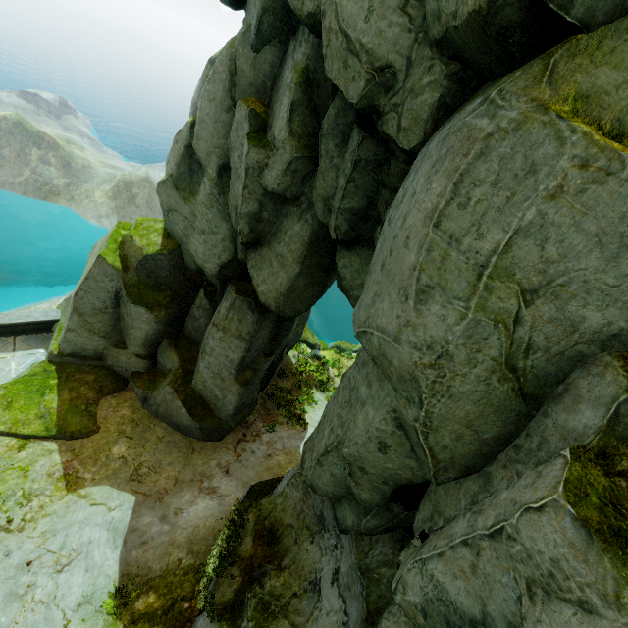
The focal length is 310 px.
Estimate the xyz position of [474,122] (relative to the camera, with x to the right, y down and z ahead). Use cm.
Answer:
(139, -166, 272)

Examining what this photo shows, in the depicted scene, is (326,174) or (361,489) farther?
(326,174)

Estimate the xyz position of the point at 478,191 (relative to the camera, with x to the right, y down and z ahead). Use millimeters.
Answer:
(1404, -1043, 2682)

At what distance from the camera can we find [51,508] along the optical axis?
10164mm

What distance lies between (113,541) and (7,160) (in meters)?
47.2

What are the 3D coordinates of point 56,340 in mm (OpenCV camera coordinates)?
(-11331, 1187, 13812)

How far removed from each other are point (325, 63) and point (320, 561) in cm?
953

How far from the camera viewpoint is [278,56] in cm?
763

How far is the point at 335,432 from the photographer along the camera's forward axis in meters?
5.35

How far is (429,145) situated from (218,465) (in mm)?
13234

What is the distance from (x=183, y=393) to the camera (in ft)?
42.5

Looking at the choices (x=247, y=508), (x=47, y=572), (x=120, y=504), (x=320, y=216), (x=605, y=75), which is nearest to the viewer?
(x=605, y=75)

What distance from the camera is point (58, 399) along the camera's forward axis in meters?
12.3

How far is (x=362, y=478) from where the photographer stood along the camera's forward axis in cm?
471

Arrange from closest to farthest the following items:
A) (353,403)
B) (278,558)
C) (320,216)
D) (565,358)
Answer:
1. (565,358)
2. (353,403)
3. (320,216)
4. (278,558)

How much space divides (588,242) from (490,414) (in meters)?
1.75

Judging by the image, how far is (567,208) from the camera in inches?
90.2

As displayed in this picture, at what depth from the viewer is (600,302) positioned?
262 centimetres

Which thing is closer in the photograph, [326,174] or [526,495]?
[526,495]

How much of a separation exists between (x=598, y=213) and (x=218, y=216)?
9748 mm

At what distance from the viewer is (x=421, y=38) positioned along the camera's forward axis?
389 cm

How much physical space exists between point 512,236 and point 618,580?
224cm

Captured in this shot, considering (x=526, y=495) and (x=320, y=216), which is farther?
(x=320, y=216)
